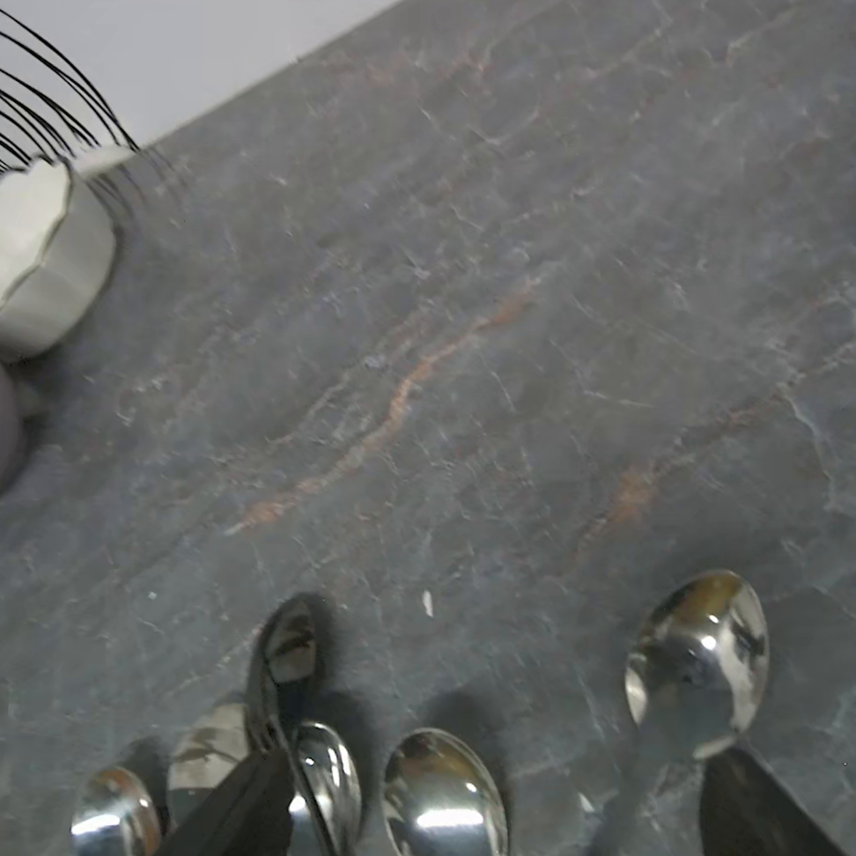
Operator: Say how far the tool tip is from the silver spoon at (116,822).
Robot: 21.3 cm
